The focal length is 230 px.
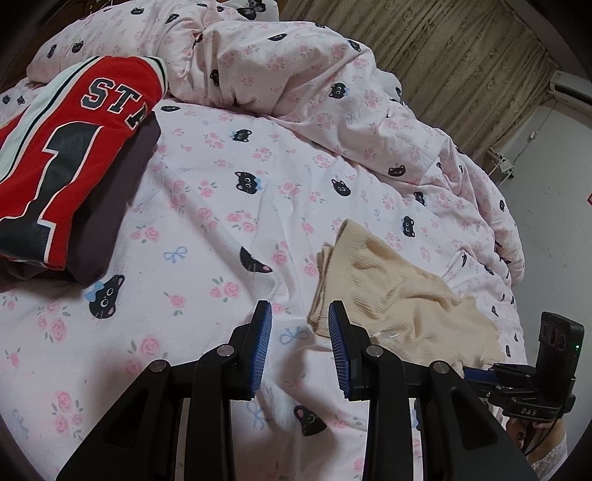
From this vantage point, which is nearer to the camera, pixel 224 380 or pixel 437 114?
pixel 224 380

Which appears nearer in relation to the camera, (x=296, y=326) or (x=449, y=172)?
(x=296, y=326)

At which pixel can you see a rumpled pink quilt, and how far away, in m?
[296,85], 0.296 m

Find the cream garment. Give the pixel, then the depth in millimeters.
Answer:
(389, 296), 208 millimeters

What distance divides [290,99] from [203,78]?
0.503 ft

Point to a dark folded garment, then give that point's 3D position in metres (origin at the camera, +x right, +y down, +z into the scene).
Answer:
(115, 207), at (-0.128, -0.029, 0.121)

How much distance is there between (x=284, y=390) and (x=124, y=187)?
185 mm

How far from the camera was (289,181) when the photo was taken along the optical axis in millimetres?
267

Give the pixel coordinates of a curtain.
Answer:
(463,63)

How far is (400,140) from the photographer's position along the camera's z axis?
0.299 metres

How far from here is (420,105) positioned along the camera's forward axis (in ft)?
4.626

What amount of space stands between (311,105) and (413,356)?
1.167 ft

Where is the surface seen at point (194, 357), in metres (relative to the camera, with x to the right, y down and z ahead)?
(-0.057, 0.061, 0.108)

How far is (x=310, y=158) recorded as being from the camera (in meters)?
0.306

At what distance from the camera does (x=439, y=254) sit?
326 mm

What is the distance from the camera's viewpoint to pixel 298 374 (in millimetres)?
134

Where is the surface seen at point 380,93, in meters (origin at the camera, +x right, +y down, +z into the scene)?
(0.136, -0.252, 0.285)

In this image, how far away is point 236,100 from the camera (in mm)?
320

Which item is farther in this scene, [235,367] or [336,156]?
[336,156]

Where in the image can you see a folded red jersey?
[63, 155]

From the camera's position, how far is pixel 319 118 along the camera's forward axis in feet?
0.971

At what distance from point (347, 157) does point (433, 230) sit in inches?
7.51
